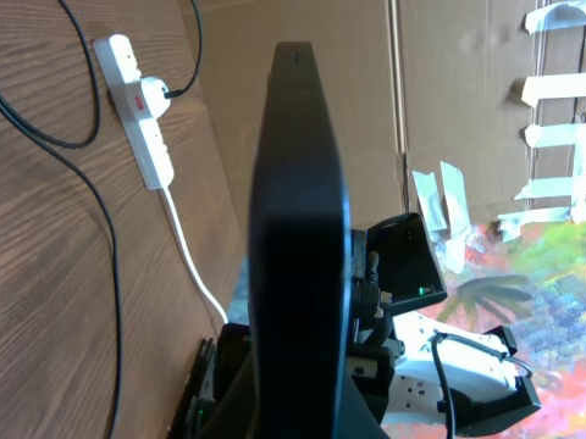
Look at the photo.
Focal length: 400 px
Relative to the camera, the spot at (211, 156) sits at a depth of 910 mm.
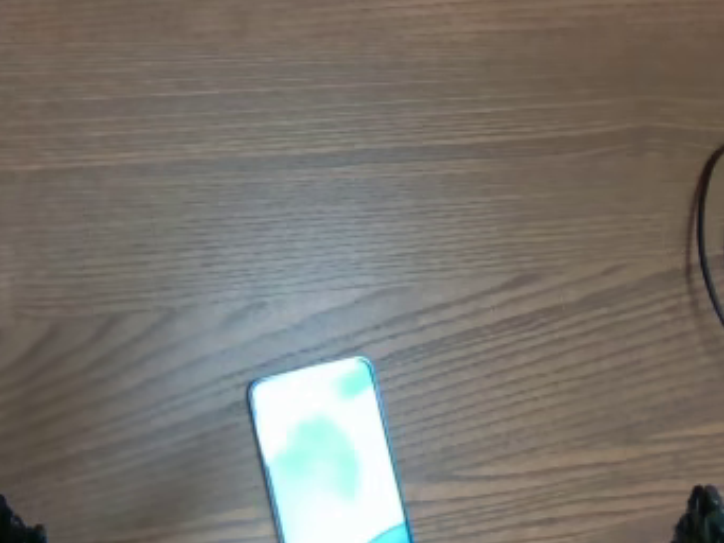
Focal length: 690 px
Relative to the camera, the spot at (122, 524) sits at a depth of 372 mm.
